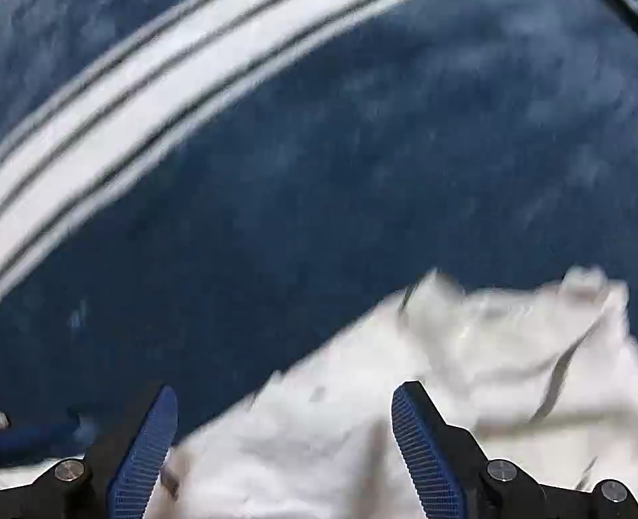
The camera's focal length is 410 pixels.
[INFO] point (522, 205) range from camera: 8 inches
[INFO] Euclidean distance point (152, 284) to point (292, 284): 3 inches
[INFO] greater camera distance (point (595, 314), point (66, 336)): Point (66, 336)
[INFO] point (152, 284) depth estimate: 8 inches
[INFO] point-to-point distance point (66, 336)–point (287, 202): 6 inches
